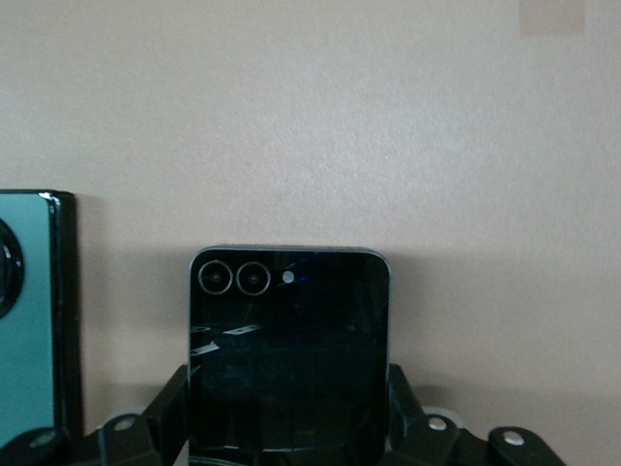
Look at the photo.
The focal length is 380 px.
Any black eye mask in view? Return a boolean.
False
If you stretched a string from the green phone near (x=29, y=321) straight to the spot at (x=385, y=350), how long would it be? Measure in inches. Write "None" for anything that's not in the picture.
~5.2 inches.
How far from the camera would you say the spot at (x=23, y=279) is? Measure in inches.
~5.5 inches.
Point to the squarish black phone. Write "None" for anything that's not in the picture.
(x=288, y=331)
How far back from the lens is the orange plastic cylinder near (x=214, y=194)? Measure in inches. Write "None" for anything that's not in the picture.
None
